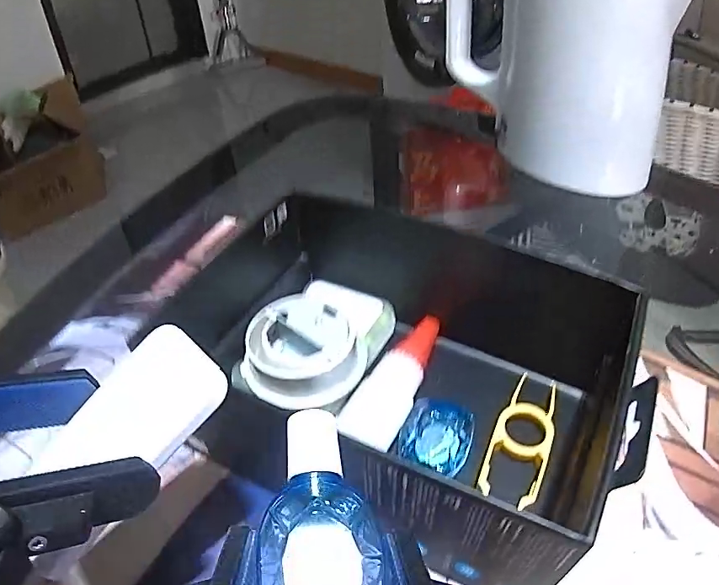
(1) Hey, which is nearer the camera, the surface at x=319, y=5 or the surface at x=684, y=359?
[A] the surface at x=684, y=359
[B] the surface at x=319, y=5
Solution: A
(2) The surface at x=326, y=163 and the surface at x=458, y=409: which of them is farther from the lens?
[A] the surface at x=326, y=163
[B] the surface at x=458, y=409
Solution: A
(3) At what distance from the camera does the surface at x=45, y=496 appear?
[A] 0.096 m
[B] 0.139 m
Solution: A
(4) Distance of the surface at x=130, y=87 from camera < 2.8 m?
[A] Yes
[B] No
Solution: A
